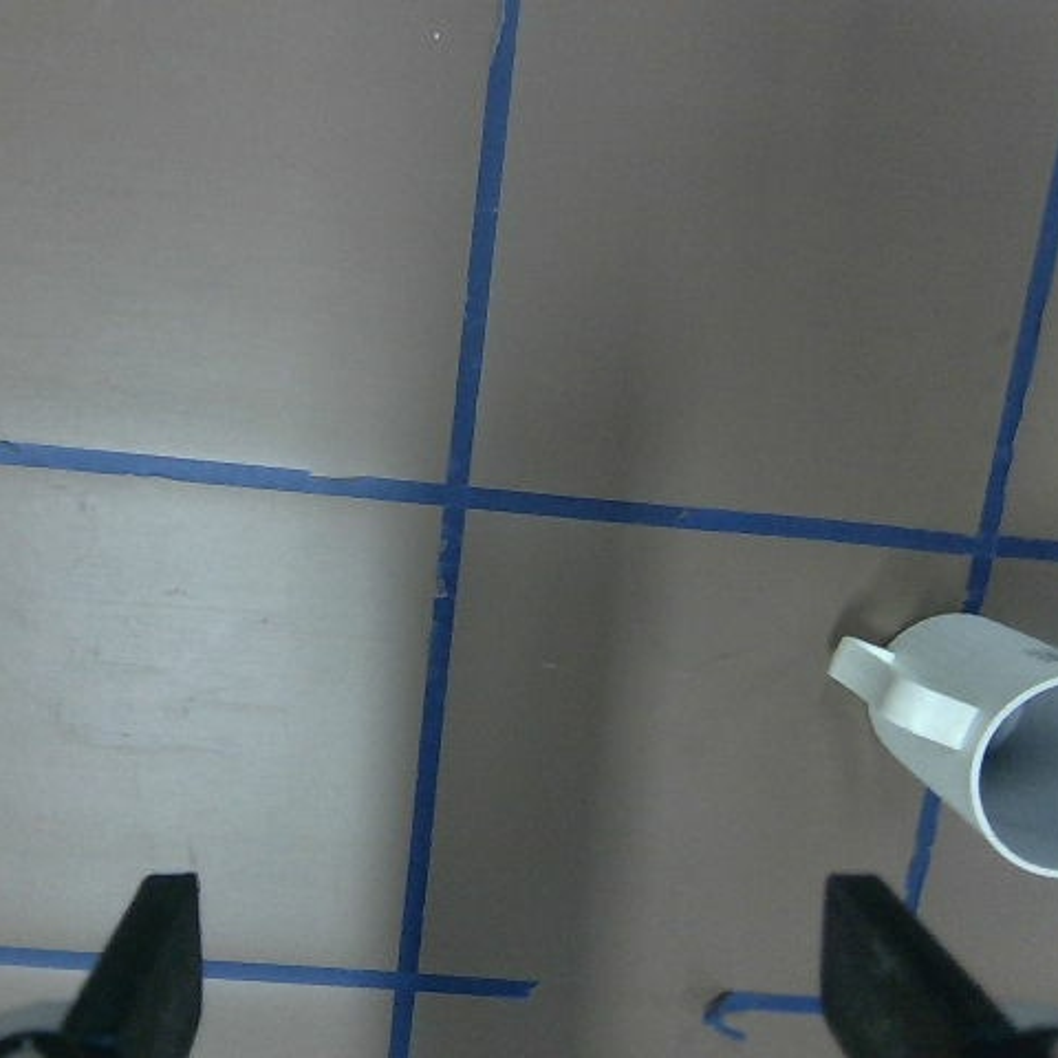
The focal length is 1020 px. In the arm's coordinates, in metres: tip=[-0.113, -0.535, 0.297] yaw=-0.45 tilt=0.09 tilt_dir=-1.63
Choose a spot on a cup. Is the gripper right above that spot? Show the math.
Cup: pixel (999, 717)
Where the gripper would land: (429, 534)
Error right in the picture ≈ 0.211 m
Error up in the picture ≈ -0.056 m
Picture right, in the arm's axes = (cos(yaw), sin(yaw)) = (cos(-0.45), sin(-0.45)) = (0.900, -0.435)
Picture up, in the arm's axes = (-sin(yaw), cos(yaw)) = (0.435, 0.900)
Move = error right * picture right + error up * picture up = 0.211 * (0.900, -0.435) + (-0.056) * (0.435, 0.900) = (0.166, -0.142) m
Goal = tip + move = (-0.113, -0.535) + (0.166, -0.142) = (0.053, -0.677) m
Distance to move = sqrt(0.166^2 + (-0.142)^2) = 0.218 m
Lined up (within 0.02 m)? 0.218 >= 0.02, so no
